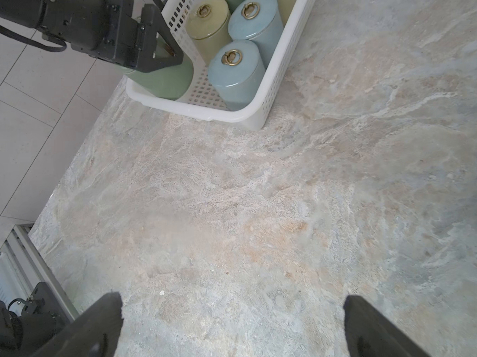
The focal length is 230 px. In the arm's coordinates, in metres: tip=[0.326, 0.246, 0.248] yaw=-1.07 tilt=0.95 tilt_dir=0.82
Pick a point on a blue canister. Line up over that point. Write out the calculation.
Blue canister: pixel (235, 66)
Spot straight below the gripper: (308, 288)
Error right in the image ~ -0.054 m
Error up in the image ~ 0.269 m
Image right, in the arm's axes = (cos(yaw), sin(yaw)) = (cos(-1.07), sin(-1.07)) = (0.480, -0.877)
Image up, in the arm's axes = (-sin(yaw), cos(yaw)) = (0.877, 0.480)
Move = error right * image right + error up * image up = -0.054 * (0.480, -0.877) + 0.269 * (0.877, 0.480) = (0.210, 0.176) m
New position = tip + move = (0.326, 0.246) + (0.210, 0.176) = (0.536, 0.422) m
Length of the move = sqrt(0.210**2 + 0.176**2) = 0.274 m
Lined up before moving (within 0.02 m)? 0.274 >= 0.02, so no
